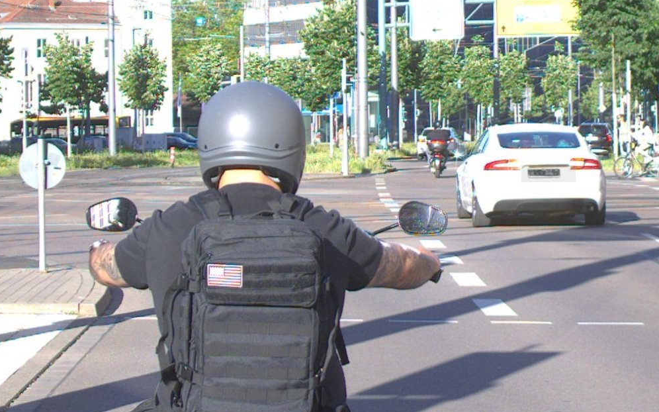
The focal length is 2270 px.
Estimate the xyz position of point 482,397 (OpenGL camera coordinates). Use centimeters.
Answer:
(85, -105, -1262)

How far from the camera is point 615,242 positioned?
2756 cm

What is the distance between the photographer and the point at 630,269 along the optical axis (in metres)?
22.8

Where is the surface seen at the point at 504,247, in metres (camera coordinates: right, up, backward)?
(2.05, -0.48, -26.56)

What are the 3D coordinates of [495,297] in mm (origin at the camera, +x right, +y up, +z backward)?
(1427, -783, -19474)

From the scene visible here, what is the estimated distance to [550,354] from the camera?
14.9 meters

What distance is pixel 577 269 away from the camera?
887 inches

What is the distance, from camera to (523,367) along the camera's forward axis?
14072 mm

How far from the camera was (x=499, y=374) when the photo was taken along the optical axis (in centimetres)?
1378

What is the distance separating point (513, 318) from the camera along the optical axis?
17536 millimetres

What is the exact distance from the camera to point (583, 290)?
20.3m

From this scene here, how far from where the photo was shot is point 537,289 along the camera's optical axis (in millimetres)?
20250
